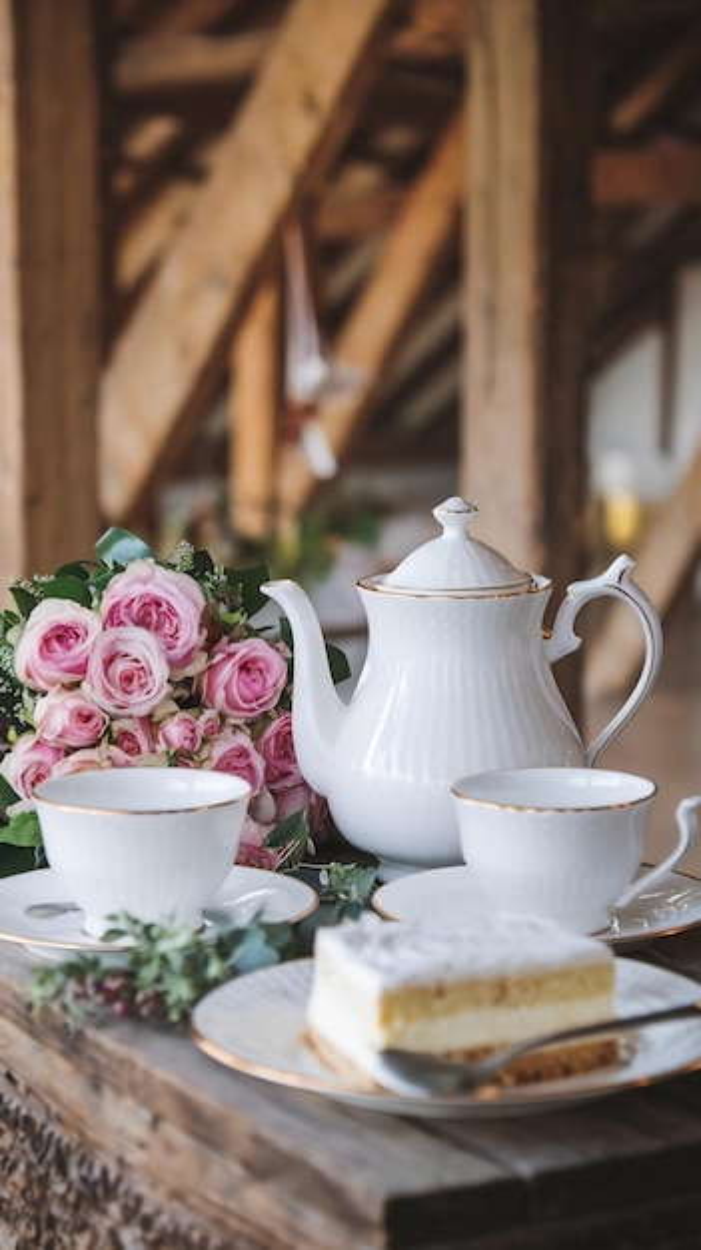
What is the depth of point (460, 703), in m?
1.29
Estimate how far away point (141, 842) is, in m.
1.12
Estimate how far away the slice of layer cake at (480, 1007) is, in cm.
94.7
